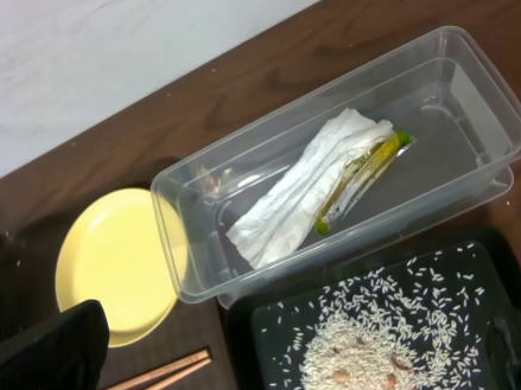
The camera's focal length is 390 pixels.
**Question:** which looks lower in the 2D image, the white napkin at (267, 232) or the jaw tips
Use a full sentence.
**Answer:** In the 2D image, the jaw tips appear lower than the white napkin at (267, 232).

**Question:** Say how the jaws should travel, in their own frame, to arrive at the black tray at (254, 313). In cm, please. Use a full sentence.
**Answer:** The hand-frame displacement from the fingertips to the black tray at (254, 313) is 4.2 cm left, 21.3 cm down and 24.8 cm forward.

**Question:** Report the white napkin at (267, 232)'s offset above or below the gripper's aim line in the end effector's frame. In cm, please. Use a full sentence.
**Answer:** The up/down move of the end effector in its own frame that lines it up with the white napkin at (267, 232) is 13.5 cm down.

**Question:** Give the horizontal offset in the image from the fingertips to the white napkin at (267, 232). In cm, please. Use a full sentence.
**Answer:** The left/right gap between the gripper fingers and the white napkin at (267, 232) measures 2.8 cm left.

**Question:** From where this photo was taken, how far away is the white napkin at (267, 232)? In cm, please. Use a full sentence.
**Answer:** The white napkin at (267, 232) lies at roughly 40.9 cm from the camera.

